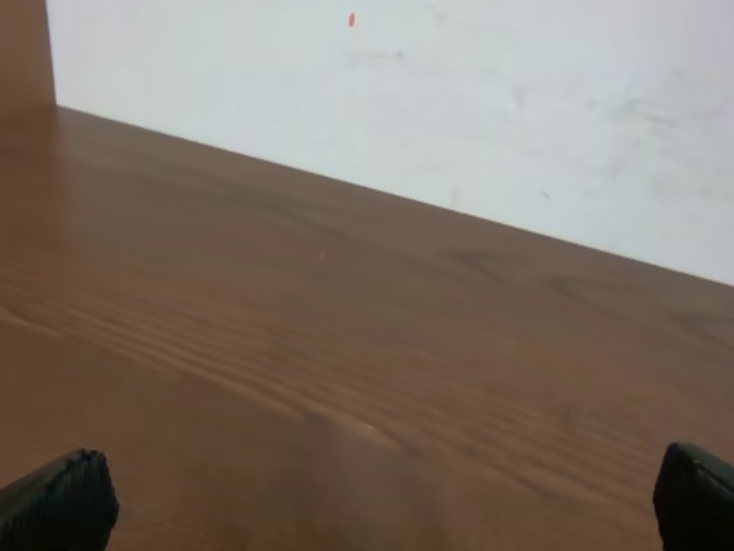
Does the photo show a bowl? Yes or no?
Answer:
no
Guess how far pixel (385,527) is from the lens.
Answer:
281 mm
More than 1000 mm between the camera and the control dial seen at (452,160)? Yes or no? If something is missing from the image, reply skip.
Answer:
skip
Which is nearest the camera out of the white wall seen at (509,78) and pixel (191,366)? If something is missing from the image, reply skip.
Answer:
pixel (191,366)
